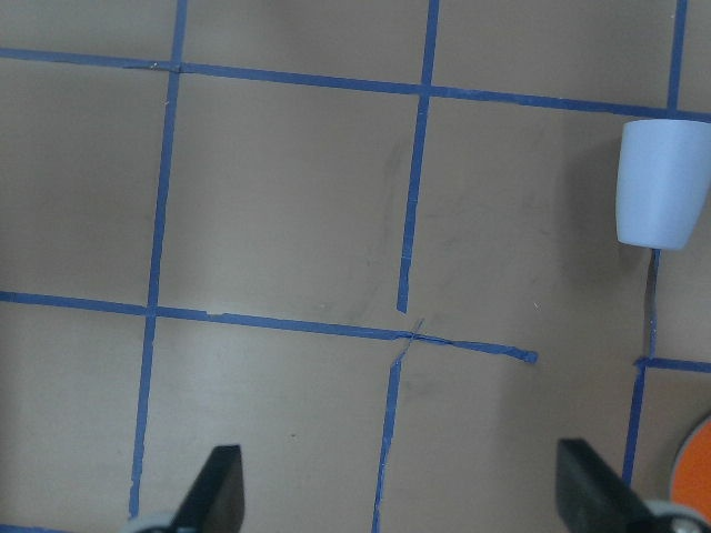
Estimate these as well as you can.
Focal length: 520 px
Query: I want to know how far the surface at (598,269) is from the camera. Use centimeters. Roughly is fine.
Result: About 50 cm.
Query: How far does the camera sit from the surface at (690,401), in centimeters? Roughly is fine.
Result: About 51 cm.
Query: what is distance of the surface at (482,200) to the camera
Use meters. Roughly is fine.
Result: About 0.50 m.
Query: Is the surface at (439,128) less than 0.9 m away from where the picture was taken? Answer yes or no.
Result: Yes.
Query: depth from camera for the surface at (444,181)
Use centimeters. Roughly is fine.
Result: About 50 cm.
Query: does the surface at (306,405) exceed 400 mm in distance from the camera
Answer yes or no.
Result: Yes.
